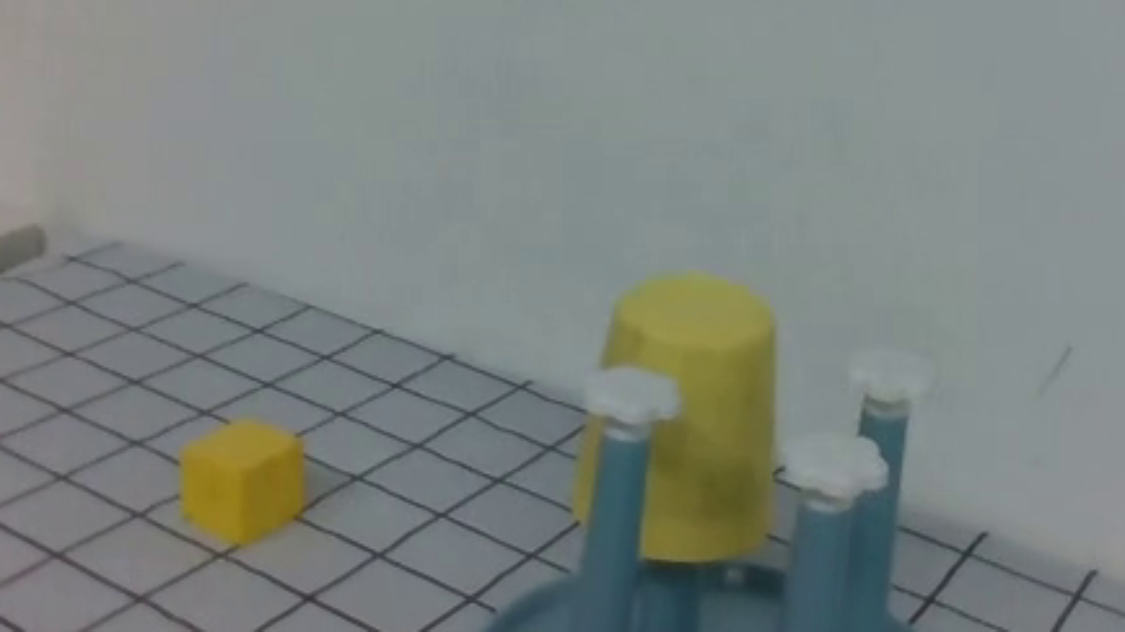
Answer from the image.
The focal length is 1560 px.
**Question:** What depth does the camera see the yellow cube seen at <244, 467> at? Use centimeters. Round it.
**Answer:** 55

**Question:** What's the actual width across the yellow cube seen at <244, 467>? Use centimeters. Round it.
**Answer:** 4

